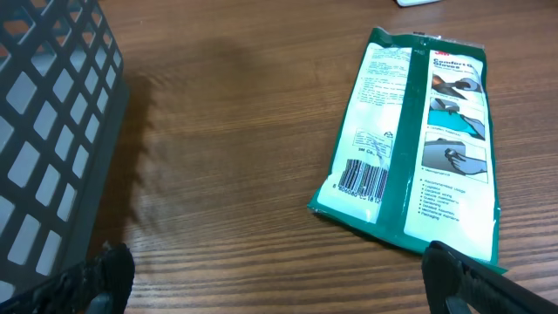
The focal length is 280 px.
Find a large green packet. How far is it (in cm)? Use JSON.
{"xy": [407, 188], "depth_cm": 22.7}
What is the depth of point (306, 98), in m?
0.323
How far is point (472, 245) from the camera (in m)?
0.201
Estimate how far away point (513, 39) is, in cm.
35.9
